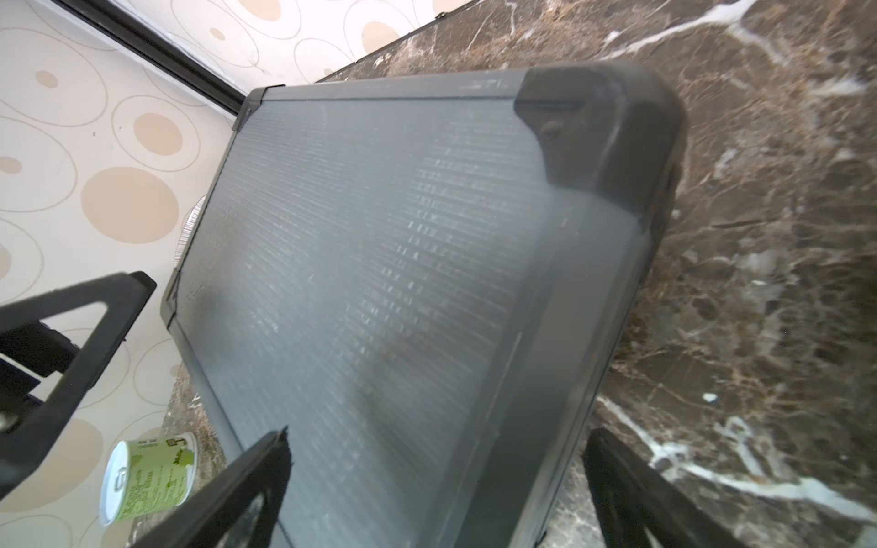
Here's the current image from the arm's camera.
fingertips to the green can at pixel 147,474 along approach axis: 14.0 cm.
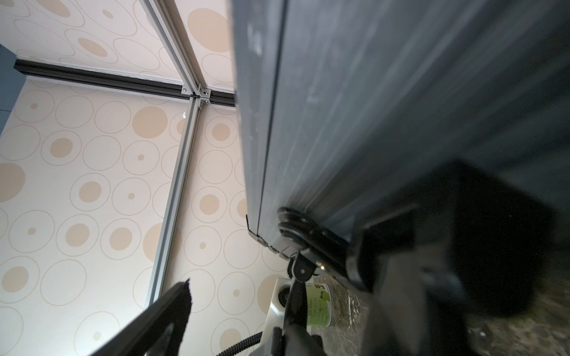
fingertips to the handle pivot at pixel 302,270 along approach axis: 3.6 cm.
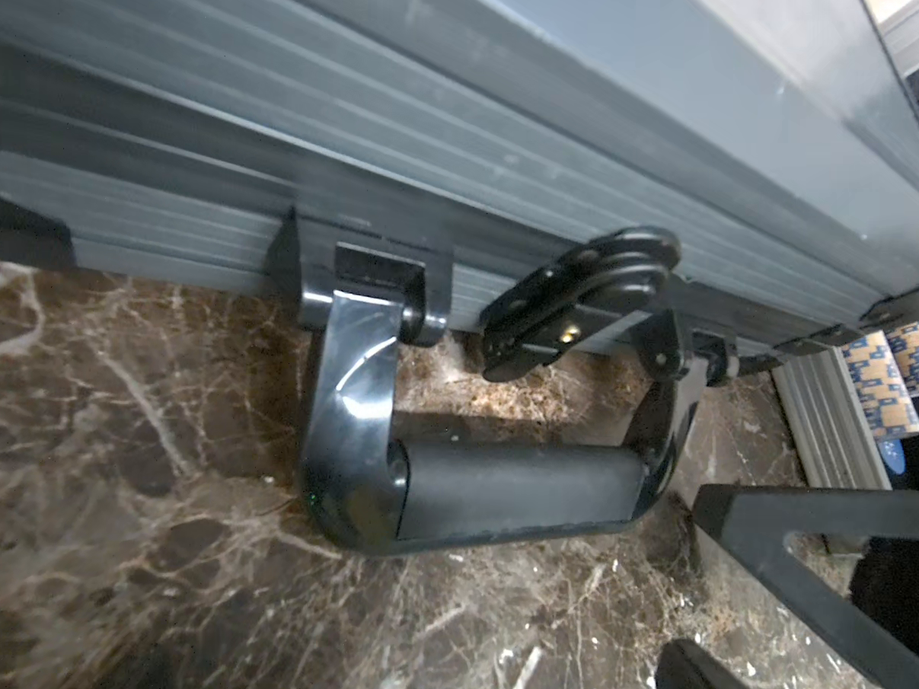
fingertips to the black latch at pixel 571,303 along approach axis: 5.9 cm.
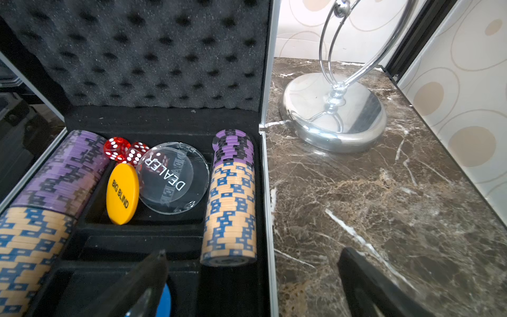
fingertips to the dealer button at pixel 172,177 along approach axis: 7.9 cm.
